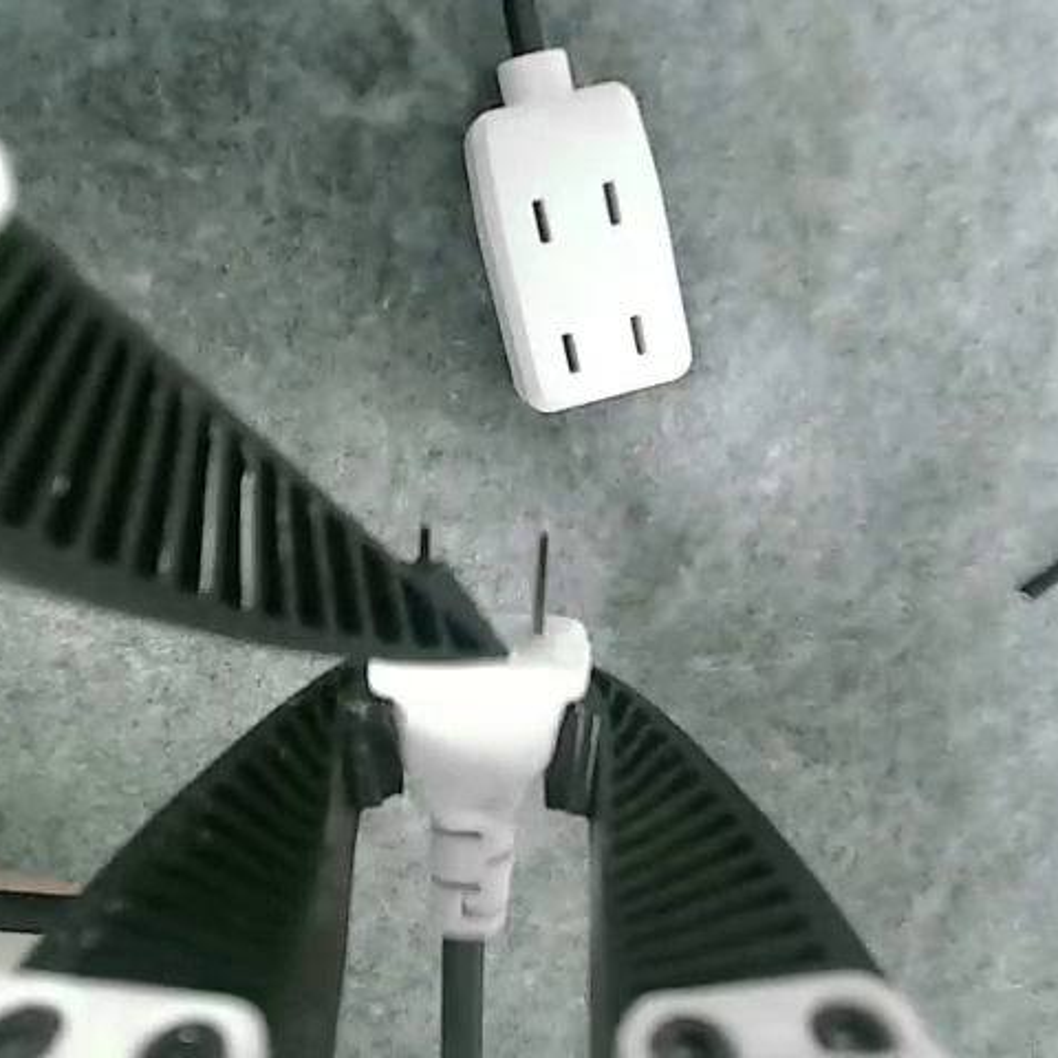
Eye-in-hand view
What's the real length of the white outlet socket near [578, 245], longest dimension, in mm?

56 mm, roughly.

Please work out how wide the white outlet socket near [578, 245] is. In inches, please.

About 1.2 in, judging by the image.

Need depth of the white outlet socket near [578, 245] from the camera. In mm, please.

Somewhere near 164 mm.

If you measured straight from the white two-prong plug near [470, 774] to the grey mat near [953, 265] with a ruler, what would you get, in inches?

approx 5.5 in

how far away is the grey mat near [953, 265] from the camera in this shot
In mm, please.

It's roughly 191 mm from the lens.

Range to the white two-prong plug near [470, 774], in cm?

11.3 cm, roughly.

